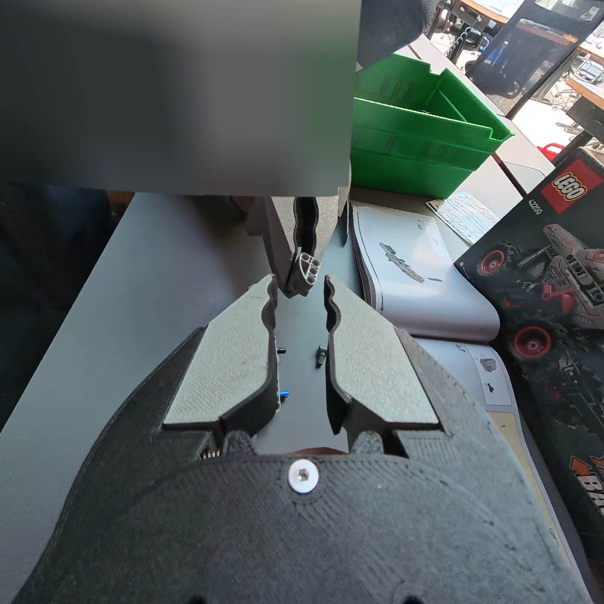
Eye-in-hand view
Of the two, the surface at column 90, row 423 and the surface at column 58, row 508, the farther is the surface at column 90, row 423.
Of the two, the surface at column 600, row 97 and the blue pin at column 283, row 392, the farther is the surface at column 600, row 97.
Of the two, the surface at column 372, row 402 and the surface at column 403, row 321, the farther is the surface at column 403, row 321.
The camera sees the surface at column 580, row 197 at a depth of 19.0 cm.
From where the picture was taken, the surface at column 187, row 302 is about 21.2 cm away.
